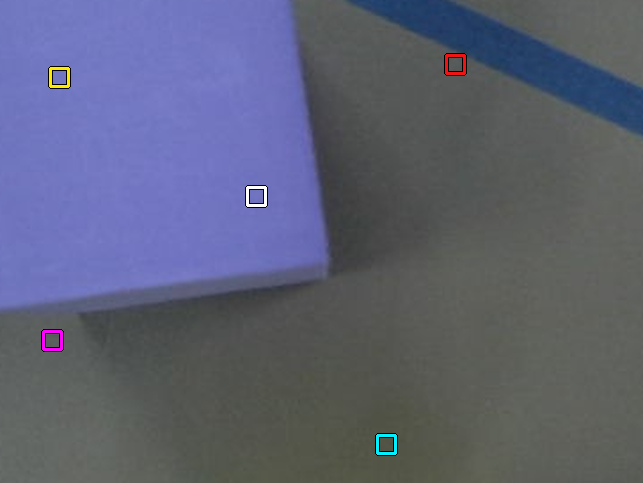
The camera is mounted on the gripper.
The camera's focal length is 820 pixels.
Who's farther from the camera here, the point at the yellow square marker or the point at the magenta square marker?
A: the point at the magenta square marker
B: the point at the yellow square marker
A
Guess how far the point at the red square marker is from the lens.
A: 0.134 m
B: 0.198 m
B
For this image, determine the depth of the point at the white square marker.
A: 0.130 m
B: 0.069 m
A
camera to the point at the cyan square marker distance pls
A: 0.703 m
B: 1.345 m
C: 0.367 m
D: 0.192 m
D
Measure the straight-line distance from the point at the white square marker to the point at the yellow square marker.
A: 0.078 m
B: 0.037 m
B
